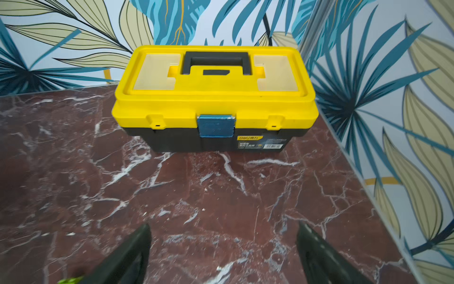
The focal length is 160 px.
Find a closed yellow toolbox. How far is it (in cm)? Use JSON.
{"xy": [214, 98], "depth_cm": 25.9}
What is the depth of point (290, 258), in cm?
30.6
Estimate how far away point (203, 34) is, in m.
0.495
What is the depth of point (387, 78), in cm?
34.5
